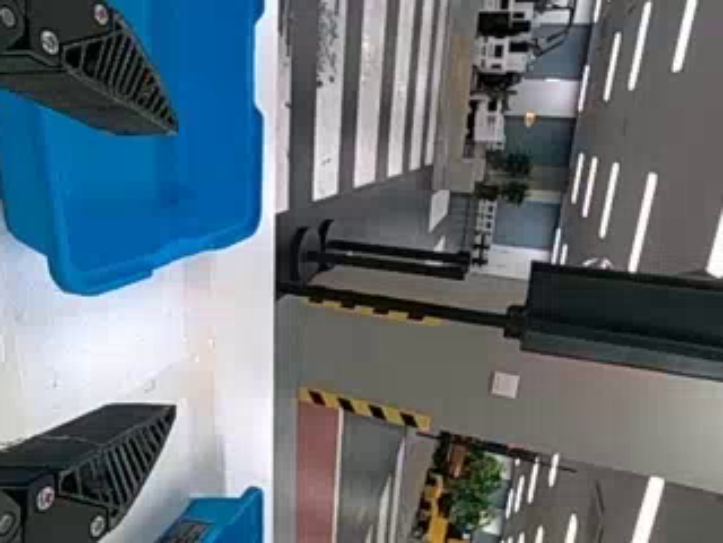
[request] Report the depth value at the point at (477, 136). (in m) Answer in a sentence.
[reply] Relative to the camera, the point at (477, 136) sits at a depth of 8.91m.
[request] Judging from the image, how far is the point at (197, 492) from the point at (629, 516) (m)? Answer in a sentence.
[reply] The distance separating the point at (197, 492) and the point at (629, 516) is roughly 5.36m.
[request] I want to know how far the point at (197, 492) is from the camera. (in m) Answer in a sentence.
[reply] The distance from the camera to the point at (197, 492) is 0.58m.
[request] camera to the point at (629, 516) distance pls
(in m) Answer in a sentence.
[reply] The point at (629, 516) sits 4.69m from the camera.
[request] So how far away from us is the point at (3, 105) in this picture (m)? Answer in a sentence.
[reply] The point at (3, 105) sits 0.27m from the camera.
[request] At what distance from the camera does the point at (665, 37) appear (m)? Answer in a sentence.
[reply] The point at (665, 37) is at a depth of 6.15m.
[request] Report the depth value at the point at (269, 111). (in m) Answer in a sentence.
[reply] From where the picture was taken, the point at (269, 111) is about 0.63m away.
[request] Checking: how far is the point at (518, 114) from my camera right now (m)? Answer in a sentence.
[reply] The depth at the point at (518, 114) is 11.37m.
